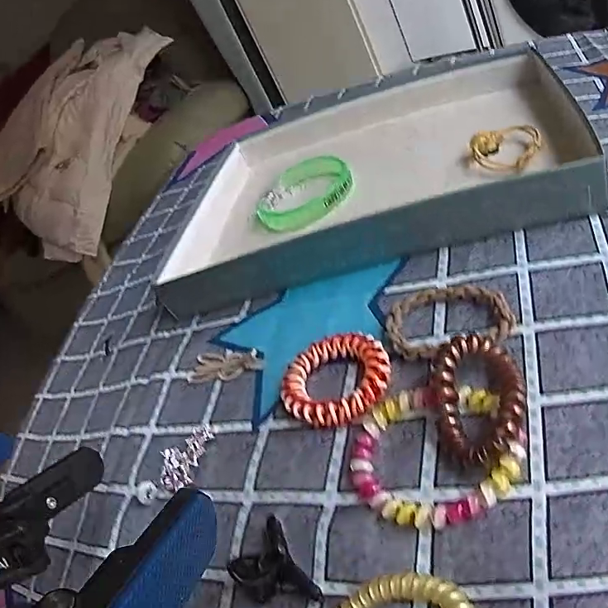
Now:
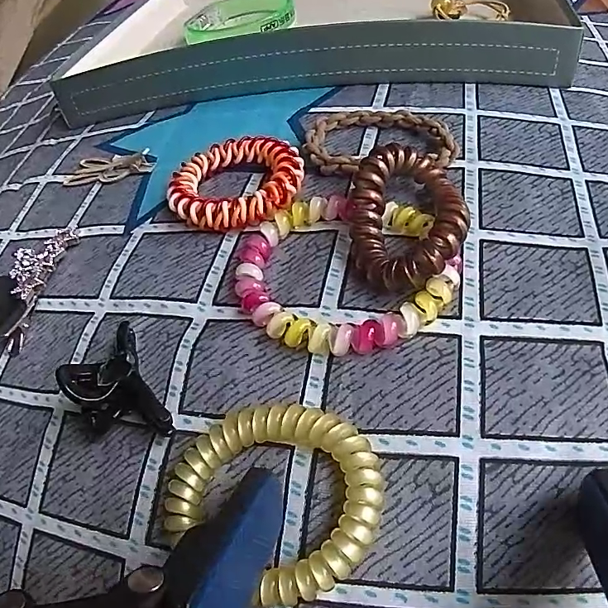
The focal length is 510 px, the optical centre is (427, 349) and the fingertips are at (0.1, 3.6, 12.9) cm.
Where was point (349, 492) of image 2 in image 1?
out of view
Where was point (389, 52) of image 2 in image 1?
[444, 223]
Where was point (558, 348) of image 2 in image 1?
out of view
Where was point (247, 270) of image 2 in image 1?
[359, 464]
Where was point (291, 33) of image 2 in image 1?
[357, 222]
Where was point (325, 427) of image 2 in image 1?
[434, 586]
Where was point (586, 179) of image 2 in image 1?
out of view
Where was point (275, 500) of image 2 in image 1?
out of view
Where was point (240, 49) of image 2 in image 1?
[315, 240]
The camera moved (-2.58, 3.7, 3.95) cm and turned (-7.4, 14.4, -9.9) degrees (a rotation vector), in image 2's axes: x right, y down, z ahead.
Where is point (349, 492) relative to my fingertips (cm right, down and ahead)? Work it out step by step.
In image 1: out of view, so can't triangulate
Depth by eye ~ 11.8 cm
Right of the camera = (x - centre x) * depth / focal length = (349 - 427) * 11.8 / 510 = -1.8 cm
Down from the camera = (y - centre y) * depth / focal length = (492 - 349) * 11.8 / 510 = 3.3 cm
From the fingertips = (right, down, depth) - fingertips = (-1.8, 3.3, 11.8) - (0.1, 3.6, 12.9) = (-1.9, -0.3, -1.1) cm
Between the fingers? yes
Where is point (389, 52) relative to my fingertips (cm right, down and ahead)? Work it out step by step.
In image 1: (444, 223)
Lens distortion: too large to triangulate
Depth by eye ~ 21.5 cm
Right of the camera ~ -1.9 cm
Down from the camera ~ -14.3 cm
From the fingertips = (right, down, depth) - fingertips = (-1.9, -14.3, 21.5) - (0.1, 3.6, 12.9) = (-2.0, -17.9, 8.6) cm
Between the fingers? no
